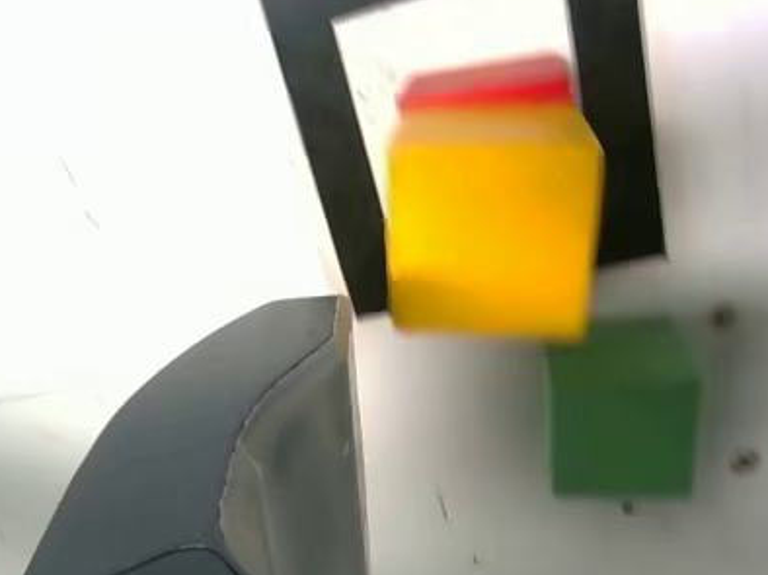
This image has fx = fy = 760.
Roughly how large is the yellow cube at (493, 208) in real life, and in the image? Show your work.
True size ≈ 4.9 cm
Edges: (488, 333), (498, 107)
Apparent size = √((498 − 488)² + (333 − 107)²) = 226 px
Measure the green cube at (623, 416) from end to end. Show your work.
True size ≈ 5.5 cm
Edges: (623, 320), (623, 498)
Apparent size = 498 − 320 = 178 px
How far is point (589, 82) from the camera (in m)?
0.21
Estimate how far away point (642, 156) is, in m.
0.21
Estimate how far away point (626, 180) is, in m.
0.22
